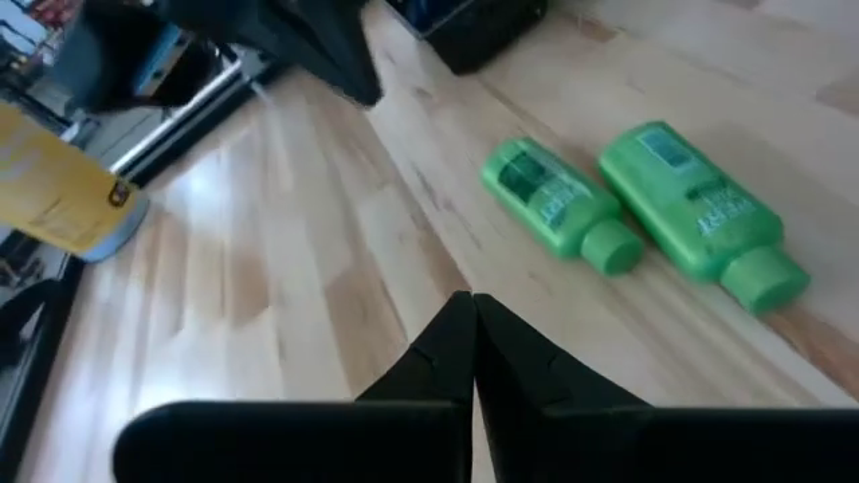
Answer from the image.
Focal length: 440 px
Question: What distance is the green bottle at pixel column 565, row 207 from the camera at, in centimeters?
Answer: about 20.1 centimeters

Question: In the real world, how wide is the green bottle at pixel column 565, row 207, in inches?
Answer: about 1.5 inches

